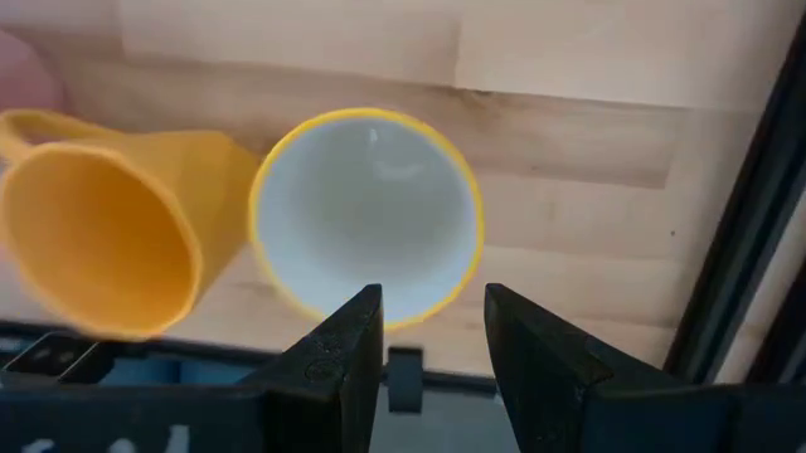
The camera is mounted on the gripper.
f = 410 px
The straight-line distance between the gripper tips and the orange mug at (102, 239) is 166mm.
